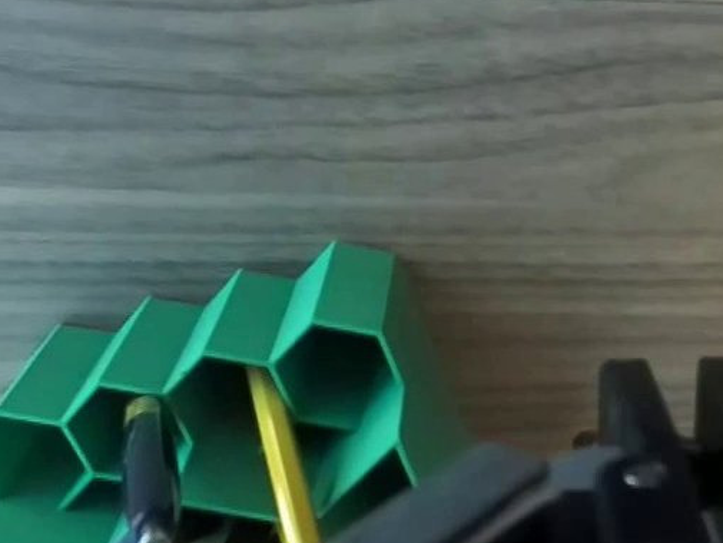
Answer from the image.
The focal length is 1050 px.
- the spot at x=325, y=119 depth (from camera): 24.2 cm
- true distance the spot at x=166, y=255 to the spot at x=362, y=181: 5.2 cm
- viewer distance to the spot at x=166, y=272: 26.3 cm
- nearer of the spot at x=166, y=255 and the spot at x=603, y=473: The spot at x=603, y=473
- distance camera to the spot at x=52, y=56: 24.3 cm
